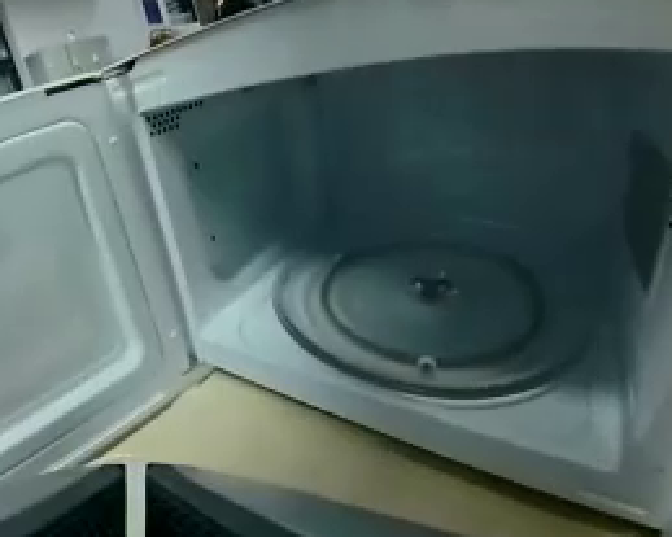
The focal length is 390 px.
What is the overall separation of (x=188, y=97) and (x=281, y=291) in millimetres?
194

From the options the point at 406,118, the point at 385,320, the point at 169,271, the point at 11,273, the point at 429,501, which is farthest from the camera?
the point at 406,118

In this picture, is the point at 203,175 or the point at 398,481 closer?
the point at 398,481

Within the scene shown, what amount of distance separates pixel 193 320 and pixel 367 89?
0.309 meters

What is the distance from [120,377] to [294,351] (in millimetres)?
130

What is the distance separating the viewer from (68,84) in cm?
18.0

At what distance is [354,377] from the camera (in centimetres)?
26.6

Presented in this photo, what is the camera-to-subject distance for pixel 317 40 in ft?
0.530

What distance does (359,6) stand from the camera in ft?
0.489

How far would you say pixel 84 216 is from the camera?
212 mm

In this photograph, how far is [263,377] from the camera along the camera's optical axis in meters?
0.293

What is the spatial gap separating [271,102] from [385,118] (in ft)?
0.426

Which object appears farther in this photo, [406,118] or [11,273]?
[406,118]

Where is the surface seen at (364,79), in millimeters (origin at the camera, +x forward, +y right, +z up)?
(431, 42, 200)

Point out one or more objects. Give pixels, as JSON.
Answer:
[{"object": "round glass plate", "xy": [432, 307]}]

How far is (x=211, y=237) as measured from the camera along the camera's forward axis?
1.013ft

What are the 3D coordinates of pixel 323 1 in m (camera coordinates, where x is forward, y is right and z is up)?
(0.152, 0.004, 0.107)

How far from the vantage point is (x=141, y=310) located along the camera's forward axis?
259mm
